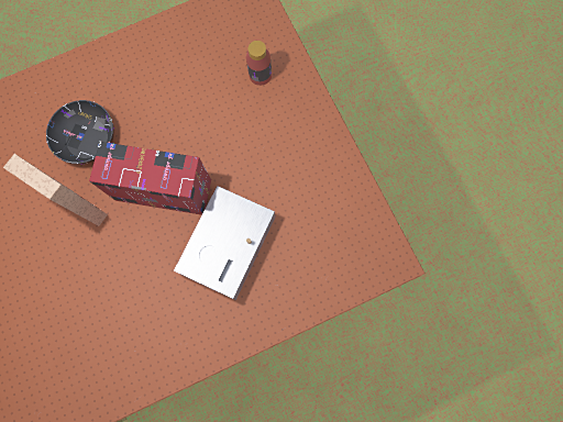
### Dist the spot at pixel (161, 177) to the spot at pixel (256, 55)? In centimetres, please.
27 centimetres.

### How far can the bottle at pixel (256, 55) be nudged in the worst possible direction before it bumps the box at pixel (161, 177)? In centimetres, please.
20 centimetres.

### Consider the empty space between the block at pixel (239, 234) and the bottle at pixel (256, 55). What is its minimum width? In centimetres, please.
21 centimetres.

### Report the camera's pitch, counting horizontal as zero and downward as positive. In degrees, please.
77 deg.

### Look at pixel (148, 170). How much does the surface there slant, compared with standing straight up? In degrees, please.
90 deg.

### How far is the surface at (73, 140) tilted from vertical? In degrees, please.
90 deg.

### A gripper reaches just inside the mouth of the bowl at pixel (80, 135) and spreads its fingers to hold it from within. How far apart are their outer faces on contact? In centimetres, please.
11 centimetres.

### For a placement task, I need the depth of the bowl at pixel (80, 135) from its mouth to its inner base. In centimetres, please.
3 centimetres.

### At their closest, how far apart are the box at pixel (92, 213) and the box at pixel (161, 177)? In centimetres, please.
3 centimetres.

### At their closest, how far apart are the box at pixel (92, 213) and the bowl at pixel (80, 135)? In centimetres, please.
4 centimetres.

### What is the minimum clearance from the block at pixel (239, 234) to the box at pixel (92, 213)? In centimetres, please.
16 centimetres.

